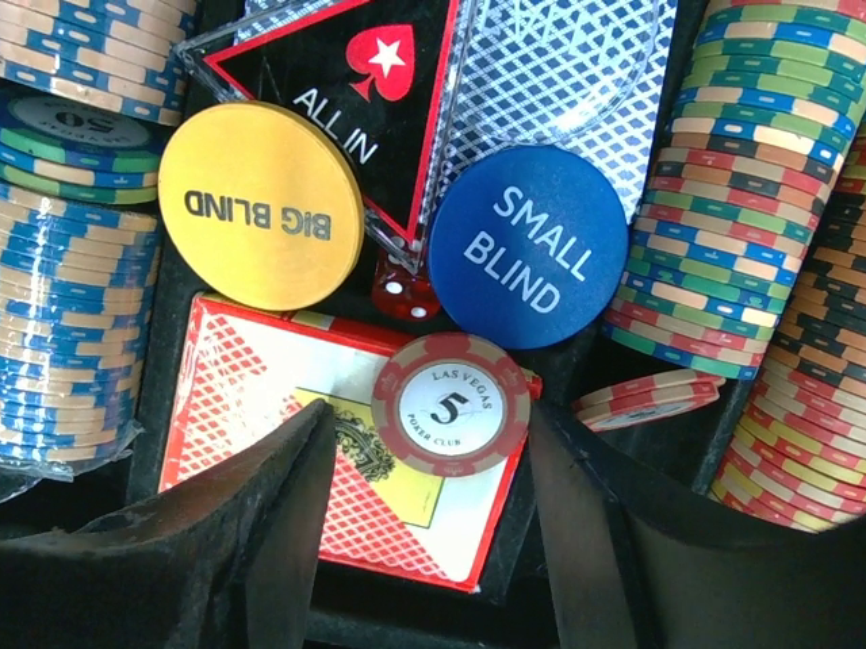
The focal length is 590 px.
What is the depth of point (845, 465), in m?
0.139
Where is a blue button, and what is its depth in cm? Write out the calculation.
Pixel: (528, 233)
Opposite edges: (528, 146), (528, 348)
Apparent size = 348 - 146 = 202 px
Actual size ≈ 4.8 cm
Depth = focal length · actual size / apparent size = 590 · 4.8 / 202 = 14.0 cm
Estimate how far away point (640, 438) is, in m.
0.176
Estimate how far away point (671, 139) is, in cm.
13.5
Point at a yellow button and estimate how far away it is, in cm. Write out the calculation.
Pixel: (261, 203)
Opposite edges: (181, 125), (340, 283)
Apparent size = √((340 - 181)² + (283 - 125)²) = 224 px
Actual size ≈ 4.7 cm
Depth = focal length · actual size / apparent size = 590 · 4.7 / 224 = 12.4 cm
